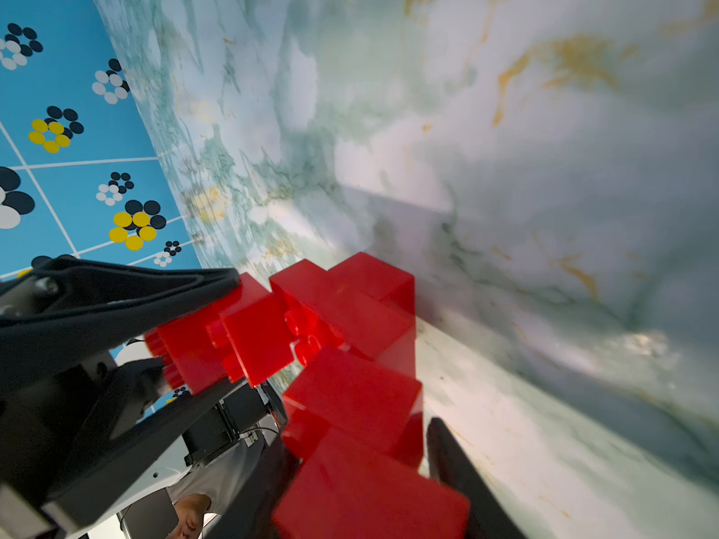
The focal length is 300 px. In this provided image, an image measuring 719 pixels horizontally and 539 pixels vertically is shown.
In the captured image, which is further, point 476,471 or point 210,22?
point 210,22

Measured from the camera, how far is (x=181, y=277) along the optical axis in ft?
0.406

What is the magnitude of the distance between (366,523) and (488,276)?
2.49 inches

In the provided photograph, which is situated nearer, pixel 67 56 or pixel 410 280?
pixel 410 280

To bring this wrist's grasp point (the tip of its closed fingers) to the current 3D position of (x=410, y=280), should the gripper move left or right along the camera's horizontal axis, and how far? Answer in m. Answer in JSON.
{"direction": "right", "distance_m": 0.019}

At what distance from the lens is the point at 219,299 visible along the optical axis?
0.116 meters

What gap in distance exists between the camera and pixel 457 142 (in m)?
0.079

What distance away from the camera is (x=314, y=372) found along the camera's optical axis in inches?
3.10

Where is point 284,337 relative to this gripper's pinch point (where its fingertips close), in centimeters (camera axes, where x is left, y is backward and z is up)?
(2.8, -2.0, 2.5)

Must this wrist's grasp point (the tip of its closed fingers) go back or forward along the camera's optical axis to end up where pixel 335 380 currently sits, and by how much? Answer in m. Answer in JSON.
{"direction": "back", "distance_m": 0.019}

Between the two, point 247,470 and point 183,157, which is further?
point 247,470

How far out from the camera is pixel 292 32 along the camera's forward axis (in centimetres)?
11.1

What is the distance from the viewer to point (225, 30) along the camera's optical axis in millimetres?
149

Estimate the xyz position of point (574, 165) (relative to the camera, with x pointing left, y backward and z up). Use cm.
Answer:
(-4.4, -6.2, 2.0)

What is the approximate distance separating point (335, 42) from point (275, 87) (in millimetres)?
49

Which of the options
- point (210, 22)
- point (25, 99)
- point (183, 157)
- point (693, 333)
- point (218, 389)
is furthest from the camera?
point (25, 99)

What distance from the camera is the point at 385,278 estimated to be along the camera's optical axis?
112 millimetres

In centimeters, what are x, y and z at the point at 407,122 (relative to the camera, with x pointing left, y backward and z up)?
(-1.4, -8.8, 4.0)

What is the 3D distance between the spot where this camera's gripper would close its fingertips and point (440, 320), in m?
0.046

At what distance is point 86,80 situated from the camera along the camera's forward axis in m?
0.471

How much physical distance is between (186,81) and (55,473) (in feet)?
0.775

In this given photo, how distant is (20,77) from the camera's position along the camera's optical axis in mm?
436

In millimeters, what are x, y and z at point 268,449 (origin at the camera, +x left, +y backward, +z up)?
(23, -78, -43)

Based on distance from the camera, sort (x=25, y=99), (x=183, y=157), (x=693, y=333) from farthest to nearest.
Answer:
(x=25, y=99) → (x=183, y=157) → (x=693, y=333)

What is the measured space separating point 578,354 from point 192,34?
0.249 m

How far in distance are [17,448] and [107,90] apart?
0.595 m

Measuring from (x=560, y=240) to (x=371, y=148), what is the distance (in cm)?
6.3
